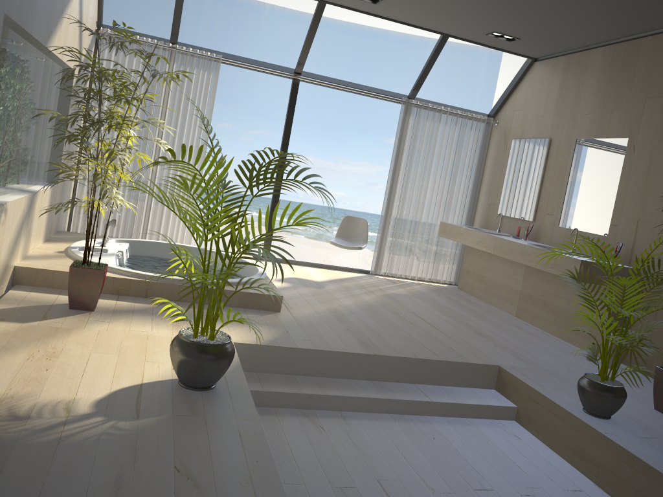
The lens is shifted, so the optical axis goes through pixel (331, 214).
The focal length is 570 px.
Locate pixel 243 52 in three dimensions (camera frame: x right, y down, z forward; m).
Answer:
(-2.49, -4.54, 16.13)

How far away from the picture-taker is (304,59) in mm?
6175

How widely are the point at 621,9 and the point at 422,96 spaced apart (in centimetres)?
1247

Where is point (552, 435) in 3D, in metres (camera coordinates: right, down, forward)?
(1.29, 1.29, 3.34)

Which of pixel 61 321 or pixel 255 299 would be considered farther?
pixel 255 299

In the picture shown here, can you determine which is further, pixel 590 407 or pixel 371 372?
pixel 371 372

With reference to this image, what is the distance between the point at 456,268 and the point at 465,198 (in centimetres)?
86

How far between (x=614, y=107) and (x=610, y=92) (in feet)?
0.56

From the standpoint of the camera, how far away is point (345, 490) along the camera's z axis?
8.19ft

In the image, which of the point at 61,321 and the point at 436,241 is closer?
the point at 61,321

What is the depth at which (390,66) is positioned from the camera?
16.7 m

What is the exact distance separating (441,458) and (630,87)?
12.2 feet

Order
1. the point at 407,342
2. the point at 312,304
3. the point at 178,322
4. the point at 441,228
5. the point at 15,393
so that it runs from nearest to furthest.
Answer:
the point at 15,393 → the point at 178,322 → the point at 407,342 → the point at 312,304 → the point at 441,228

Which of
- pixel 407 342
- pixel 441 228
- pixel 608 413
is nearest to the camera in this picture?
pixel 608 413

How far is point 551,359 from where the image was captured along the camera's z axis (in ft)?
14.3

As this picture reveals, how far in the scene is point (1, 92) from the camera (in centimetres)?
304

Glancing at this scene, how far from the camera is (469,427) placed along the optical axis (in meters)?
3.44

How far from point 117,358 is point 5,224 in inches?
47.4

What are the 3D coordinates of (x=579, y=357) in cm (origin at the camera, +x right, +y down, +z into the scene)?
(198, 114, 457)

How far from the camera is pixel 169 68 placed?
587 centimetres

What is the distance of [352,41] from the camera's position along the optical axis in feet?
54.6

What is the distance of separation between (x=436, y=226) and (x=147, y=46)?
3.77 meters

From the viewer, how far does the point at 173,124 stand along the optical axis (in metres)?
5.95
